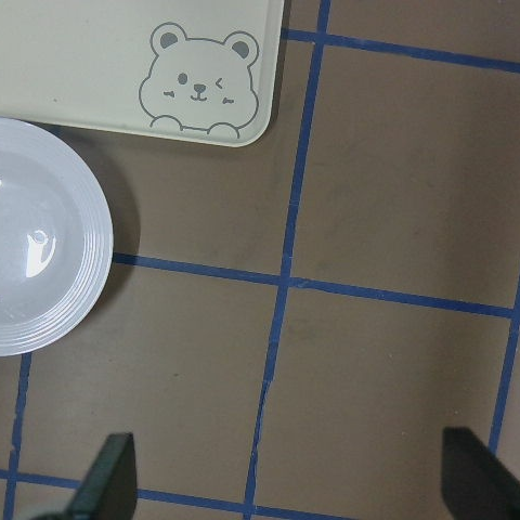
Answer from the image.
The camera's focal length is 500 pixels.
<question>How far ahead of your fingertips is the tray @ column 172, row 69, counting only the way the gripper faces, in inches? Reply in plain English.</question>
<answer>Projected onto the approach axis, the distance from the fingertips to the tray @ column 172, row 69 comes to 14 in.</answer>
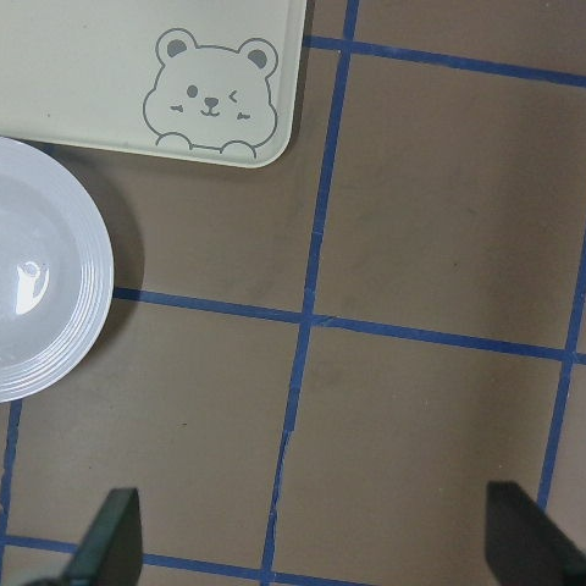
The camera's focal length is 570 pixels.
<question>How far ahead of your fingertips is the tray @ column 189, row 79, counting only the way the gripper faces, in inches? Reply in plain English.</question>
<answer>Projected onto the approach axis, the distance from the fingertips to the tray @ column 189, row 79 comes to 14 in.</answer>
